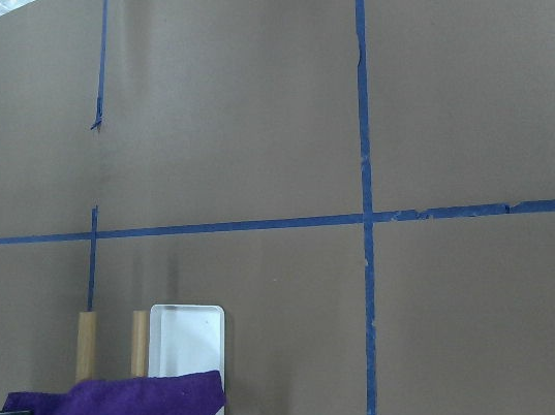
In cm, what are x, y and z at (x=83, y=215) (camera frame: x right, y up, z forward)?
(-27.7, -1.1, 69.7)

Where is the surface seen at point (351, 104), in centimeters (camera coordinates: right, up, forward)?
(7.8, 10.8, 50.1)

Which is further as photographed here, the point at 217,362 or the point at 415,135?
the point at 217,362

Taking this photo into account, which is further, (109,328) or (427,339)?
(109,328)

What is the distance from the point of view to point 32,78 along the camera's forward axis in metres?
0.80

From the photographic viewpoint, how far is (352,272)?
0.48 metres

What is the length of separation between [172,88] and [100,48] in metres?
0.17

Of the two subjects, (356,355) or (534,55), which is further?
(356,355)

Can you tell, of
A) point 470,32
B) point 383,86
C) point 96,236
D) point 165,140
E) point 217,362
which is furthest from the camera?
point 96,236

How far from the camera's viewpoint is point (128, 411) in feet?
1.40

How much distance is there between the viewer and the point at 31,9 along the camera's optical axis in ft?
2.71

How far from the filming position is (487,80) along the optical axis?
43.3 centimetres

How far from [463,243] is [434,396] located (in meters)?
0.14

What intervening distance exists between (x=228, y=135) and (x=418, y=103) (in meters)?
0.23

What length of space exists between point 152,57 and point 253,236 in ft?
0.99

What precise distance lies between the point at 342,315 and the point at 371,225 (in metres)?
0.10

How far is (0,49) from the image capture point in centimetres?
86.5

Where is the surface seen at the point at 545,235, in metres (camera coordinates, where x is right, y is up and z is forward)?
(0.226, -0.024, 0.392)

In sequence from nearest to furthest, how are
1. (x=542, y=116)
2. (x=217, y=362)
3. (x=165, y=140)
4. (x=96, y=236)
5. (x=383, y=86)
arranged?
(x=542, y=116), (x=383, y=86), (x=217, y=362), (x=165, y=140), (x=96, y=236)

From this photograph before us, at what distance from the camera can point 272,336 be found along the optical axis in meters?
0.52

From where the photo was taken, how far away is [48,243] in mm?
731

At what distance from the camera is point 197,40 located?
2.046ft

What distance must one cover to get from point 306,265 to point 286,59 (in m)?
0.24
